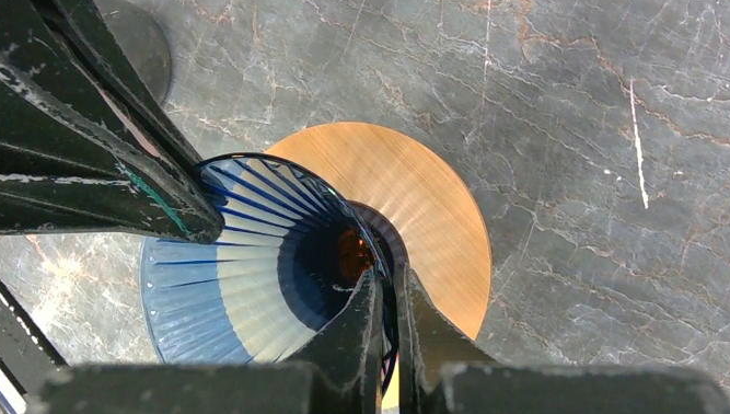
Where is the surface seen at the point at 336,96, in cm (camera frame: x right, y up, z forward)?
(-1.7, 6.8, 29.7)

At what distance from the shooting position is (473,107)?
0.884 feet

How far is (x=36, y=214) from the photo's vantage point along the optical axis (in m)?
0.139

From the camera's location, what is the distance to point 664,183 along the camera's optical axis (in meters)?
0.238

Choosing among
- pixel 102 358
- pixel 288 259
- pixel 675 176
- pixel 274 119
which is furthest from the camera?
pixel 102 358

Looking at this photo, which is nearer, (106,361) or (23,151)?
(23,151)

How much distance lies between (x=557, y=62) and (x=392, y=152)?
0.129m

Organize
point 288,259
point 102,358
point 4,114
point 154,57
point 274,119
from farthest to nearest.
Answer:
point 102,358 → point 154,57 → point 274,119 → point 288,259 → point 4,114

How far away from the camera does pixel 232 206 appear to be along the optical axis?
0.542 ft

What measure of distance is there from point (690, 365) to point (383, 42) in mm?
248

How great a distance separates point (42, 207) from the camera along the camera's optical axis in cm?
14.0

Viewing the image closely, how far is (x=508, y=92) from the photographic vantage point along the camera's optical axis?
0.863 feet

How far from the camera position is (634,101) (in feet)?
0.793

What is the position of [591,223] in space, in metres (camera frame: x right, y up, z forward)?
(0.124, -0.009, 0.250)

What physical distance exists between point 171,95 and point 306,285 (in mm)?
205

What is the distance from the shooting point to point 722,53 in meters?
0.228

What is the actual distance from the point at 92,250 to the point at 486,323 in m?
0.291

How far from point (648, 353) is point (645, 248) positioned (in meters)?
0.057

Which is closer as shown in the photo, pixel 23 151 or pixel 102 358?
pixel 23 151

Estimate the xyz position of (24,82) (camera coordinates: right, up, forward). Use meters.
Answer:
(-0.066, 0.024, 0.097)

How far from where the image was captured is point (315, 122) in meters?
0.302

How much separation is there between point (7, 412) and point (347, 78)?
1.253 ft
